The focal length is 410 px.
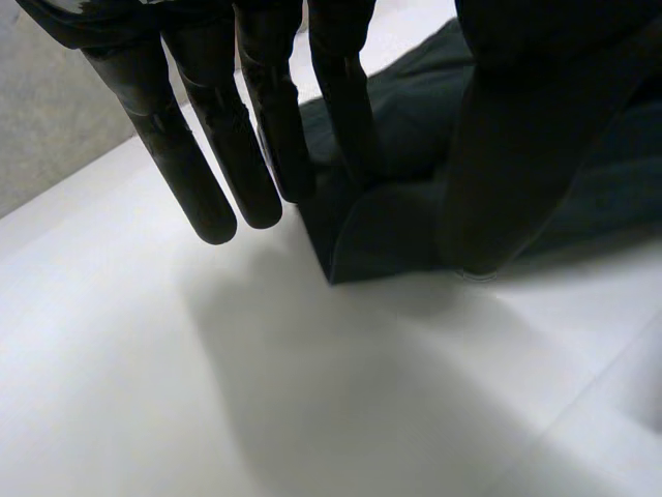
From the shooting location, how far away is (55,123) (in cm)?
46.3

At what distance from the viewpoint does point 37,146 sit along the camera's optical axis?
0.463m

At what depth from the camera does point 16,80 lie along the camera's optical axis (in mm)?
431

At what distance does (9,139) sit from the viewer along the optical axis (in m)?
0.447

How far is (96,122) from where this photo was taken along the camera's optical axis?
0.483 metres

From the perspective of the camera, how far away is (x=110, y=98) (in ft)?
1.577

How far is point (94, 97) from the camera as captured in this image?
1.549 feet

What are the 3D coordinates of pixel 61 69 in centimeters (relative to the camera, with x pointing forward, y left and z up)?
(44.7, 30.0, 20.2)

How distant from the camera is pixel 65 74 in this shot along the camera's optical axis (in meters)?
0.450

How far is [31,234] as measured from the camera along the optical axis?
34.7 cm

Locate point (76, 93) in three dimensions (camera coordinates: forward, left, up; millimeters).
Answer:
(462, 294, 182)

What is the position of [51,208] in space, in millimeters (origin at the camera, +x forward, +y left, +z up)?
(383, 267, 41)
